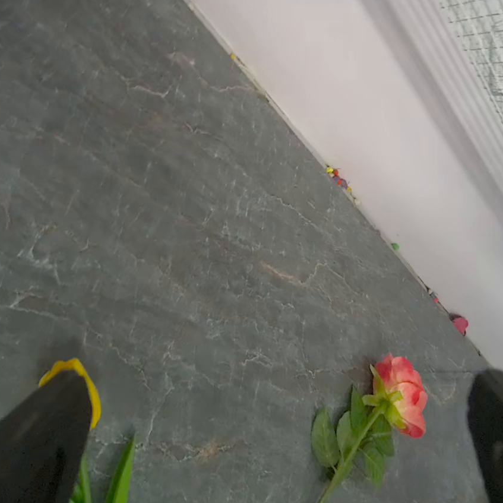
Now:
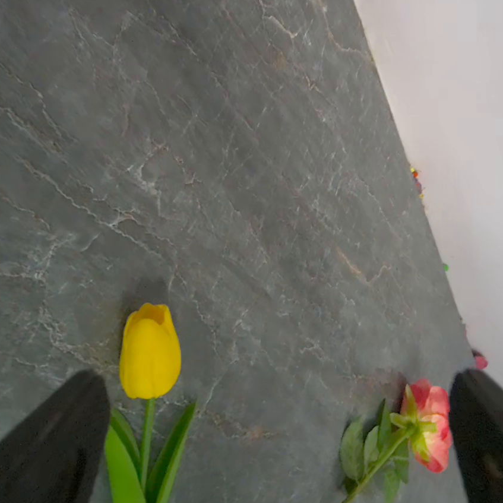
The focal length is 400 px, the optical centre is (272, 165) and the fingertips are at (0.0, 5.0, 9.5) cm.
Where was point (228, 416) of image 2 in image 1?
[175, 441]
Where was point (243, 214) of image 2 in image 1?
[148, 259]
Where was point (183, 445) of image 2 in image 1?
[131, 478]
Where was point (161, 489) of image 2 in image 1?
out of view
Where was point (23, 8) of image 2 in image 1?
out of view
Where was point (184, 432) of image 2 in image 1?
[126, 468]
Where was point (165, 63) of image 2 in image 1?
[36, 157]
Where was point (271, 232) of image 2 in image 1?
[183, 267]
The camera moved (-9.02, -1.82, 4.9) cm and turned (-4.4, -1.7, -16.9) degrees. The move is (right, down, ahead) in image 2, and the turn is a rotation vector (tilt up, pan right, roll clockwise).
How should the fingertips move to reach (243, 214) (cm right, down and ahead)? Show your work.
Match in image 1: (148, 259)
Lens distortion: small
With the camera's turn undone = (148, 259) rotated by (4.4, 1.7, 16.9) degrees = (145, 190)
Disparity in x = 145 - 243 = -98 px
Pixels from centre = 145 - 272 = -127 px
Depth = (focal length * move right - pixels from centre * move ahead) / disparity = (400 * (-9.02) - (-127) * 4.9) / (-98) = (-3608 - (-622.3)) / (-98) = -2985.7 / (-98) = 30.5 cm
Right of the camera ≈ -2.2 cm
Down from the camera ≈ 3.5 cm
From the fingertips = (right, down, depth) - fingertips = (-2.2, 3.5, 30.5) - (0.0, 5.0, 9.5) = (-2.2, -1.5, 21.0) cm
Would the fingertips close on that exact spot? no
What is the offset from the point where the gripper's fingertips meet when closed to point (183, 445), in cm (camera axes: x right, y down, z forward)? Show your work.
Match in image 1: (131, 478)
Lens distortion: small
With the camera's turn undone = (131, 478) rotated by (4.4, 1.7, 16.9) degrees = (76, 380)
Disparity in x = 76 - 183 = -107 px
Pixels from centre = 76 - 272 = -196 px
Depth = (focal length * move right - pixels from centre * move ahead) / disparity = (400 * (-9.02) - (-196) * 4.9) / (-107) = (-3608 - (-960.4)) / (-107) = -2647.6 / (-107) = 24.7 cm
Right of the camera ≈ -5.5 cm
Down from the camera ≈ 16.2 cm
From the fingertips = (right, down, depth) - fingertips = (-5.5, 16.2, 24.7) - (0.0, 5.0, 9.5) = (-5.5, 11.2, 15.2) cm
Would the fingertips close on that exact spot? no
